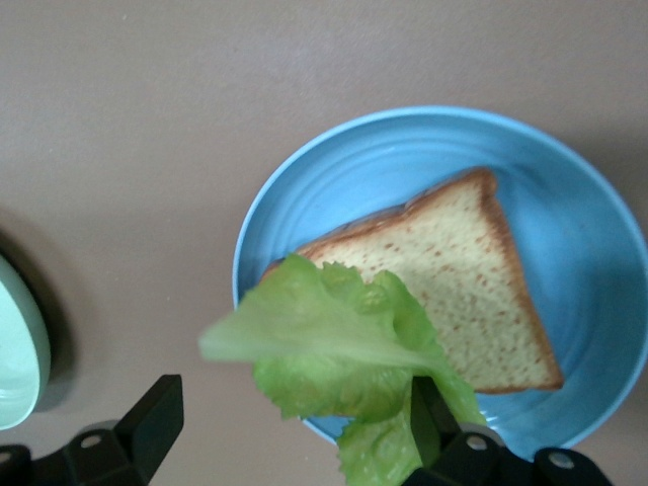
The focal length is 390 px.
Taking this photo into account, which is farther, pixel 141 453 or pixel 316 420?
pixel 316 420

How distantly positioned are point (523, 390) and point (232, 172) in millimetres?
197

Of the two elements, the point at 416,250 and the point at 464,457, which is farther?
the point at 416,250

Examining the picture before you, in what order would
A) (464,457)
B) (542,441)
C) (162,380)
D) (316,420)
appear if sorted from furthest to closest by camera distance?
(316,420) > (542,441) > (162,380) > (464,457)

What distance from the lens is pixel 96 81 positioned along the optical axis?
0.229m

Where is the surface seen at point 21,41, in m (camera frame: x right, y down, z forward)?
(-0.184, -0.123, 0.235)

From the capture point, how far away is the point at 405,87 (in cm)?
18.5

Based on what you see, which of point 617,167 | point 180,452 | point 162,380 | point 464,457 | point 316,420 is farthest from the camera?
point 180,452

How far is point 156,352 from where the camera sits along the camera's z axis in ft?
0.934

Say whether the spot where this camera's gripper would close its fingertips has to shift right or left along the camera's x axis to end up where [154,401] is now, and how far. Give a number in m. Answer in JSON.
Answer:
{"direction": "left", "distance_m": 0.046}

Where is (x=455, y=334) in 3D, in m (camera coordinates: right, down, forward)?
(0.063, 0.044, 0.192)

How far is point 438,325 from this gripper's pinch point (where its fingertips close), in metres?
0.075

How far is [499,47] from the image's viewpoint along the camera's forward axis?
0.556ft

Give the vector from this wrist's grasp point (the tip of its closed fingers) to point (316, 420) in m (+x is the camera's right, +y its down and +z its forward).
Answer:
(0.005, 0.046, 0.070)

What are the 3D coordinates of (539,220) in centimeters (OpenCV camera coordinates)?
(9.8, -1.1, 17.9)

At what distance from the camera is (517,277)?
17.7cm

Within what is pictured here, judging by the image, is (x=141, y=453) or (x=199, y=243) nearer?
(x=141, y=453)

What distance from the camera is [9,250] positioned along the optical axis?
29.4 centimetres

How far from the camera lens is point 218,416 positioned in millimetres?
287

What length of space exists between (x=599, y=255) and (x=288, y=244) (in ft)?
0.494

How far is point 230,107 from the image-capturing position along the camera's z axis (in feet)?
0.696

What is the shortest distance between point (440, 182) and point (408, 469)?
12.1 centimetres

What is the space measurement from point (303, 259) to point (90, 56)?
185mm

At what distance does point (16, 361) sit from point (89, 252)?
14.7 centimetres

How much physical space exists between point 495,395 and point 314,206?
0.141 metres

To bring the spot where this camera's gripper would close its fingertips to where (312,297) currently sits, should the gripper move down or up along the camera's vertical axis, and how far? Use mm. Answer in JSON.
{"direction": "up", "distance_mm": 40}

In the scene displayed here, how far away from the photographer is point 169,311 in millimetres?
268
